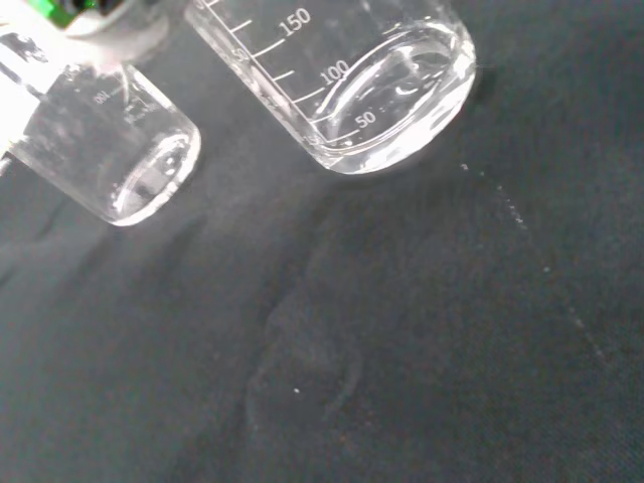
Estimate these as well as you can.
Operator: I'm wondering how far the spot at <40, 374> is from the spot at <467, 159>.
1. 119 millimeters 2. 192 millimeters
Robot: 2
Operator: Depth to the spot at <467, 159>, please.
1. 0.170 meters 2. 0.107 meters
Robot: 1
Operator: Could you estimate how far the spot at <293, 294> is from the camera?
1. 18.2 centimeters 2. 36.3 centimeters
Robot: 1
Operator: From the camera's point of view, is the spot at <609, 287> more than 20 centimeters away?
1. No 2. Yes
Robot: 1
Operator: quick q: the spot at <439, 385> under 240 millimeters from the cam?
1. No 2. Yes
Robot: 2
